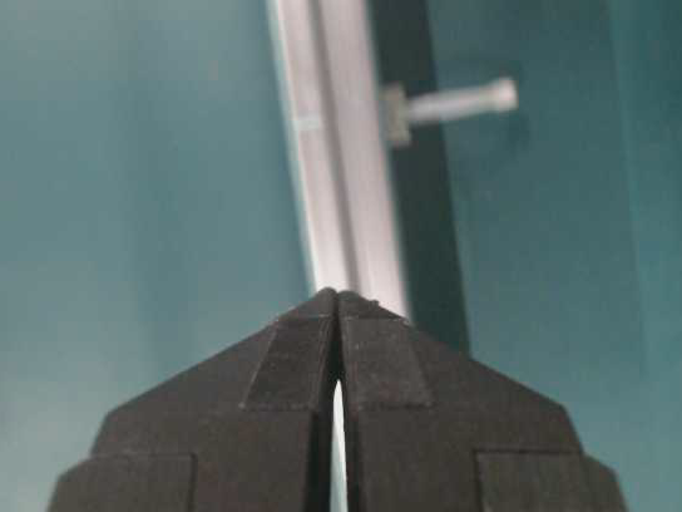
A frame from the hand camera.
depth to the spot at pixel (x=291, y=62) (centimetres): 26.6
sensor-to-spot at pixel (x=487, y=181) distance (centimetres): 31.7
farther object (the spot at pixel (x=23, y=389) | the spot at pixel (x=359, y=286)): spot at pixel (x=23, y=389)
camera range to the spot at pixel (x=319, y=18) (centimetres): 26.6
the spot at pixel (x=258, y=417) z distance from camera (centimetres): 8.8
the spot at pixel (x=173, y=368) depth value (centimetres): 34.0
